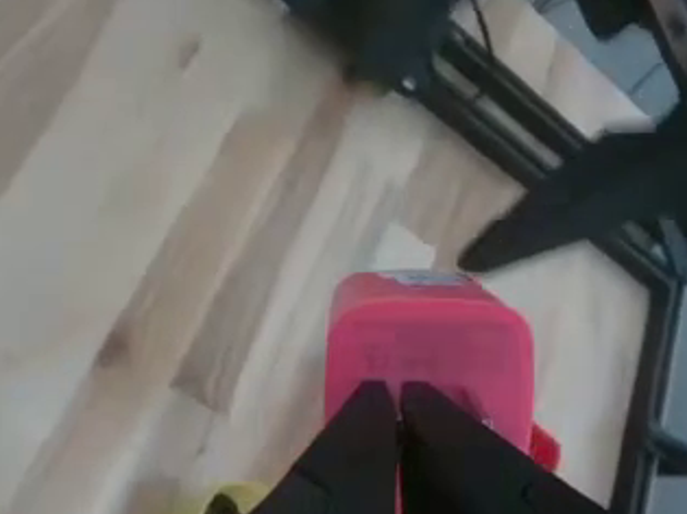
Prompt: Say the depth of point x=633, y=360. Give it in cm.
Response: about 61.5 centimeters

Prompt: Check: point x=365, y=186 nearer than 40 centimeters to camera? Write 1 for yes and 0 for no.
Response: 0

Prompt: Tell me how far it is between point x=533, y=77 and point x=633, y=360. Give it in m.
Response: about 0.263 meters

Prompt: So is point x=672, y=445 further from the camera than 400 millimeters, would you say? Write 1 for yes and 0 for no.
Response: 1

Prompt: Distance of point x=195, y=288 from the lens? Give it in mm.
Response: about 424 millimeters

